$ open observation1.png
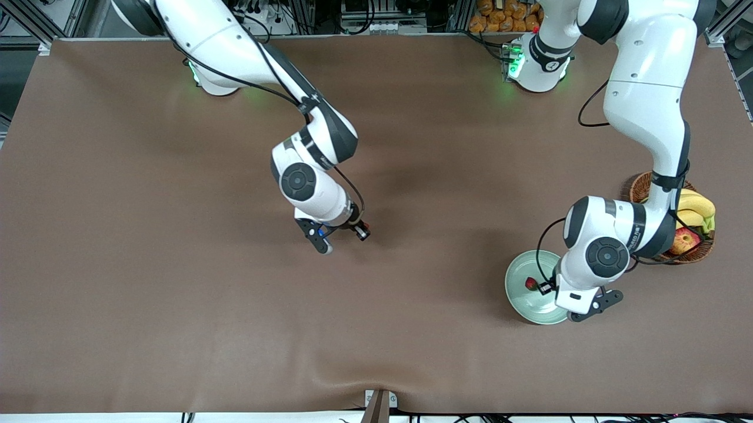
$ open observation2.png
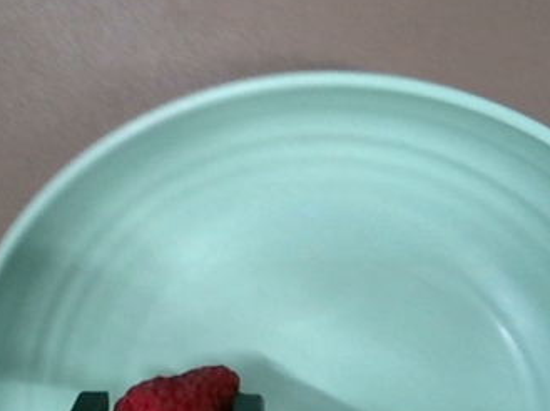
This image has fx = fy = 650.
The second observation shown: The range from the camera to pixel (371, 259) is 177 mm.
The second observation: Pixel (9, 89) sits 183 mm from the camera.
